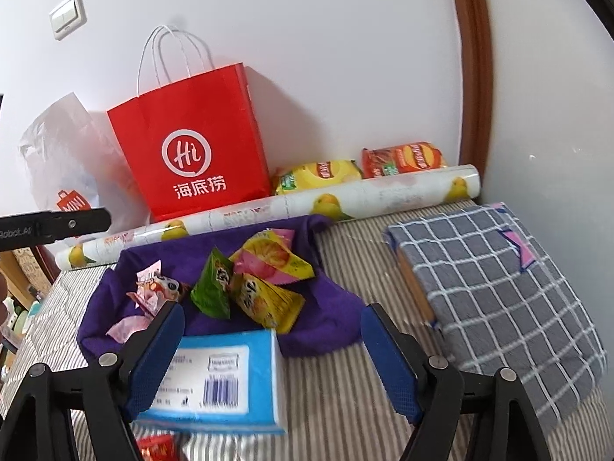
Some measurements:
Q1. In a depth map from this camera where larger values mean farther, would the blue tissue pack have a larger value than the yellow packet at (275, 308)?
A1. No.

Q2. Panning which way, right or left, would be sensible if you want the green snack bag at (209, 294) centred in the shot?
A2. Left.

